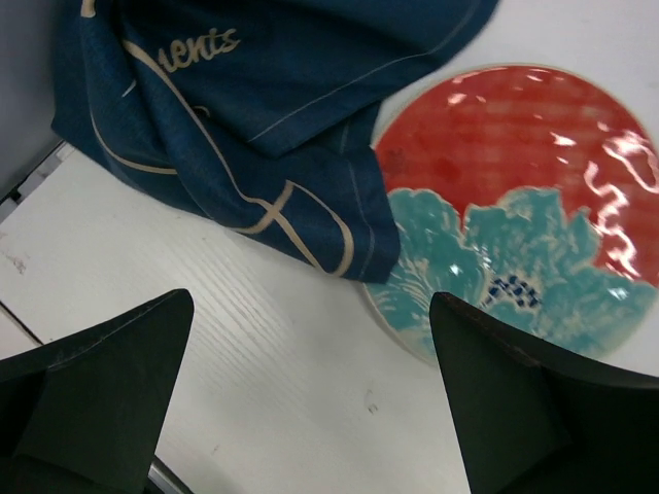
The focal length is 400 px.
Q: Robot, how far forward along the gripper's pointing direction is the cloth at (232, 110) from your fingertips (m)? Number only.
A: 0.157
Q: left or right to line up w/ the glossy plate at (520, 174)?
A: right
Q: What lateral offset do the fingertips have to make up to be aligned with the cloth at (232, 110) (m)? Number only. Count right as positive.
A: -0.056
